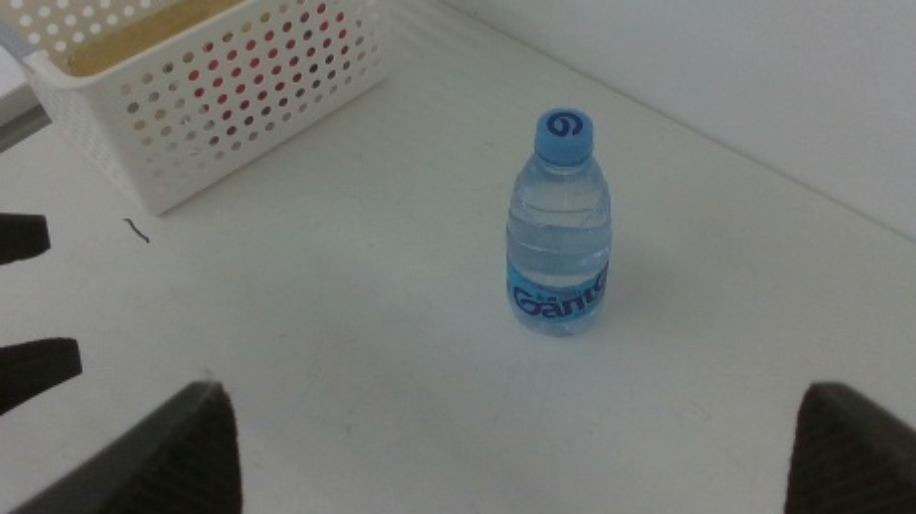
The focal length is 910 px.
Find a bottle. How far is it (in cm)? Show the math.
Position in the image: (557, 225)
Edges: (509, 222), (609, 222)
Size in pixels = 609 - 509 = 100 px
Real size ≈ 5.9 cm
Distance from the camera = focal length · real size / size in pixels = 910 · 5.9 / 100 = 53.7 cm
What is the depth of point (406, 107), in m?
0.743
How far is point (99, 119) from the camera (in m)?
0.556
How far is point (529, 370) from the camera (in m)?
0.572
